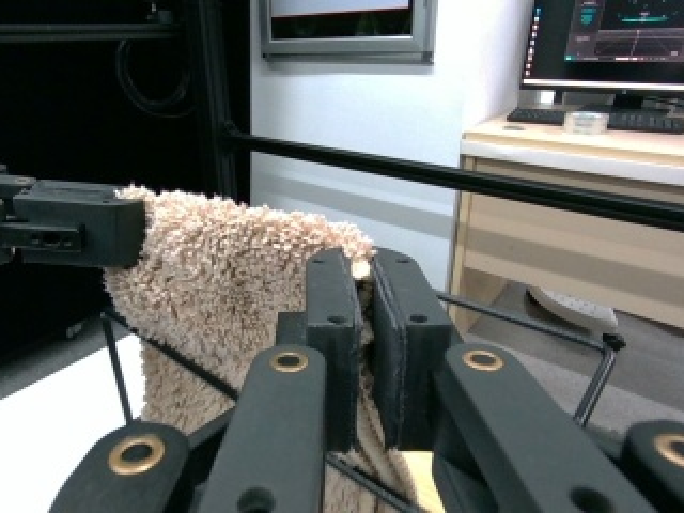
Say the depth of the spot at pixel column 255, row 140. The camera is 1.357m from the spot at pixel column 255, row 140.
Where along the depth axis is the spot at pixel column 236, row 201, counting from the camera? Somewhere near 1.564m.
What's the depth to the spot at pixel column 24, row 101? It's about 1.128m away.
